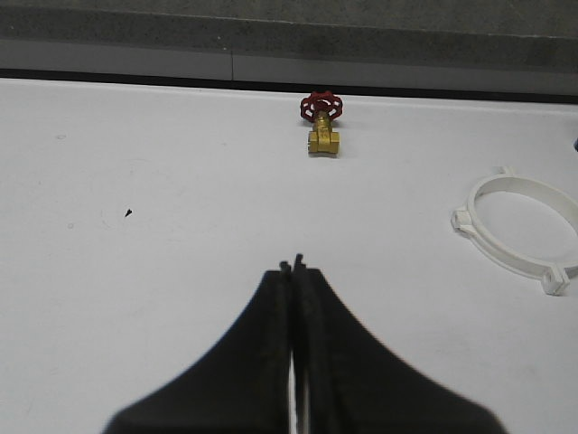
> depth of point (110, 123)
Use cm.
53.2 cm
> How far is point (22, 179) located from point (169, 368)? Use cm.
26.8 cm
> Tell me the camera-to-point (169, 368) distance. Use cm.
33.0 cm
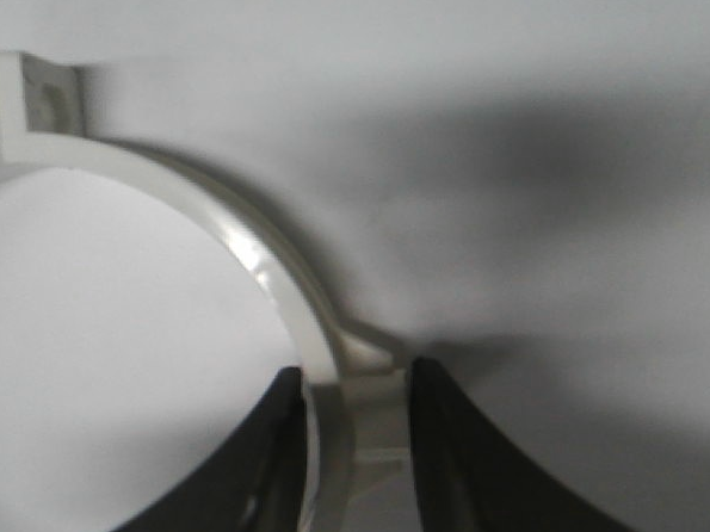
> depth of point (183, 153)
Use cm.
12.5 cm
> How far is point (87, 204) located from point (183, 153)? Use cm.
2.4 cm
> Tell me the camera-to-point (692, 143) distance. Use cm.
11.9 cm
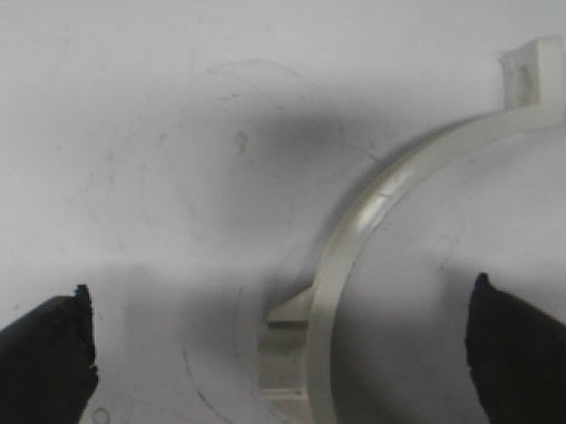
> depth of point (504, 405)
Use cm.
9.4 cm
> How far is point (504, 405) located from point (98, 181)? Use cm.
11.1 cm
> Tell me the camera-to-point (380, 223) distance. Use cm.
14.6 cm
